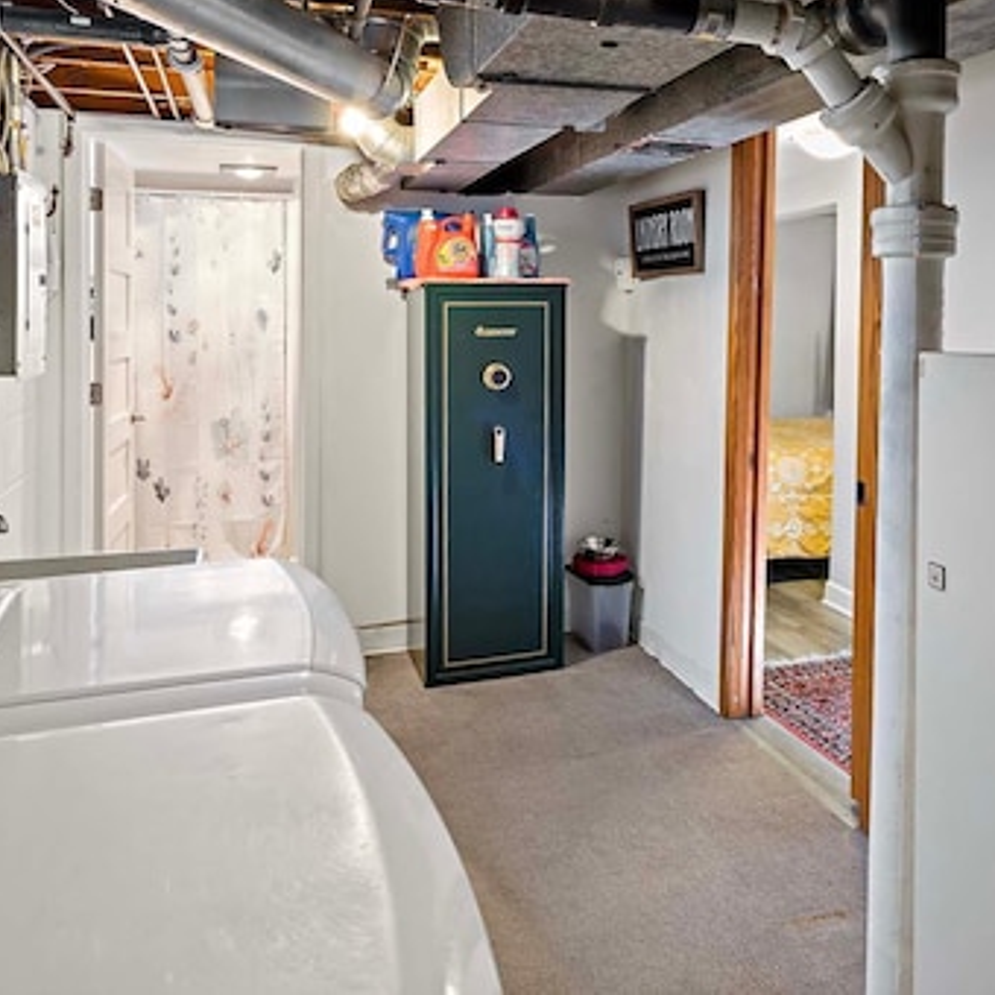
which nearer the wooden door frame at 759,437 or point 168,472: wooden door frame at 759,437
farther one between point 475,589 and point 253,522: point 253,522
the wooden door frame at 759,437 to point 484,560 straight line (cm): 93
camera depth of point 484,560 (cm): 337
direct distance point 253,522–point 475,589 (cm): 136
